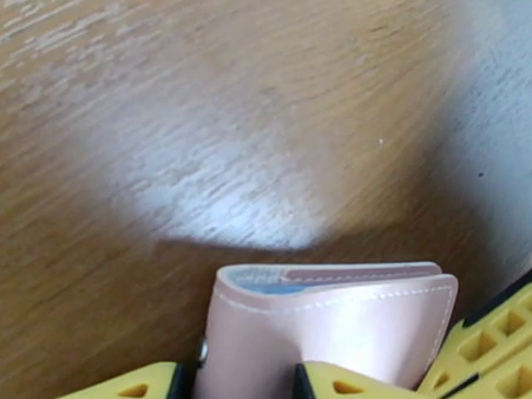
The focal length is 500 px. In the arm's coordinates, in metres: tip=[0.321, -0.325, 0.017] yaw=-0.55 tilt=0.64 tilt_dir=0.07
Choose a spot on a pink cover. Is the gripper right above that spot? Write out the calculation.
Pink cover: at (329, 322)
Spot straight below the gripper: (262, 373)
Error right in the picture ≈ 0.012 m
Error up in the picture ≈ 0.012 m
Picture right, in the arm's axes = (cos(yaw), sin(yaw)) = (cos(-0.55), sin(-0.55)) = (0.853, -0.523)
Picture up, in the arm's axes = (-sin(yaw), cos(yaw)) = (0.523, 0.853)
Move = error right × picture right + error up × picture up = 0.012 × (0.853, -0.523) + 0.012 × (0.523, 0.853) = (0.017, 0.004) m
Goal = tip + move = (0.321, -0.325) + (0.017, 0.004) = (0.338, -0.321) m
Length of the move = √(0.017² + 0.004²) = 0.017 m
Lined up (within 0.02 m)? 0.017 < 0.02, so yes
